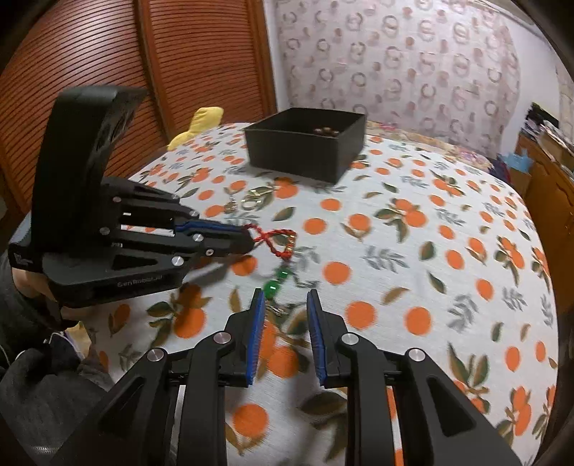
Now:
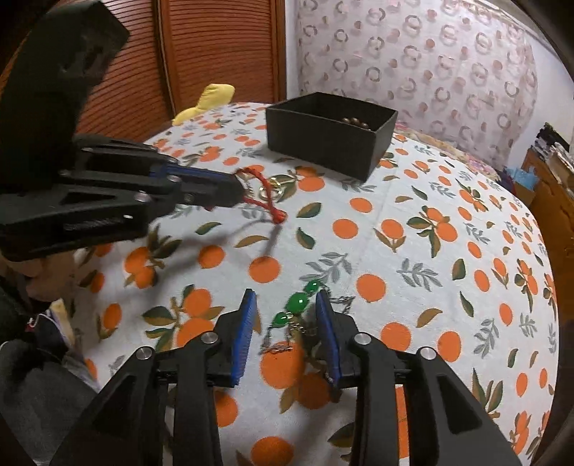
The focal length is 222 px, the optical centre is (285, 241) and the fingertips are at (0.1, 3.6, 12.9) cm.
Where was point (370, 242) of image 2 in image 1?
[338, 235]
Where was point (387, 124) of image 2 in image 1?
[352, 129]
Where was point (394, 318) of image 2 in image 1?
[359, 298]
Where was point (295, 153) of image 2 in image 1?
[273, 166]
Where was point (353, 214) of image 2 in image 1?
[323, 213]
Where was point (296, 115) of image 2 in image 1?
[271, 133]
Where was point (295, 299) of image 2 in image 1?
[268, 286]
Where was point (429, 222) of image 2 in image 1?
[397, 212]
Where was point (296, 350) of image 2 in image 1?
[269, 327]
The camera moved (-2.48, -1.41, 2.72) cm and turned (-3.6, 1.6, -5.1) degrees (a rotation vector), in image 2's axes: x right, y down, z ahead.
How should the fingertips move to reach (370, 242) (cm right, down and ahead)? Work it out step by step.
Same point in image 1: (338, 235)
Lens distortion: too large to triangulate
Depth ≈ 16.1 cm
Right of the camera ≈ 6.5 cm
Down from the camera ≈ 0.1 cm
From the fingertips = (right, down, depth) - fingertips = (6.5, 0.1, 16.1) - (0.1, 3.6, 12.9) = (6.4, -3.5, 3.2) cm
If I closed now, would that point be between the fingertips? no
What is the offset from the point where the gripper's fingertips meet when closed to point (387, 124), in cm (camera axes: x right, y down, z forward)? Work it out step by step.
Same point in image 1: (352, 129)
Lens distortion: too large to triangulate
Depth ≈ 19.5 cm
Right of the camera ≈ 11.0 cm
Down from the camera ≈ -12.6 cm
From the fingertips = (right, down, depth) - fingertips = (11.0, -12.6, 19.5) - (0.1, 3.6, 12.9) = (10.9, -16.2, 6.6) cm
If I closed now, would that point be between the fingertips? no
